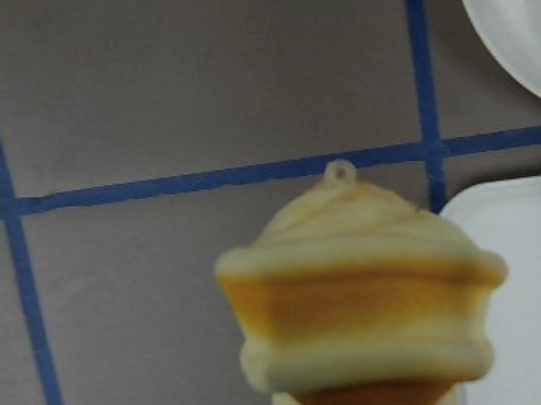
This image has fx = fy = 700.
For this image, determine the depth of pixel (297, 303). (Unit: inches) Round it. 6 in from the camera.
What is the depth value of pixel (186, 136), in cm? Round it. Approximately 39 cm.
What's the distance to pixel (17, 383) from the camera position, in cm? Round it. That's 42 cm.
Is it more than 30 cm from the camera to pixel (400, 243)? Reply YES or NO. NO.
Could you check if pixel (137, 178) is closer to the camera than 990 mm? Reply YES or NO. YES.
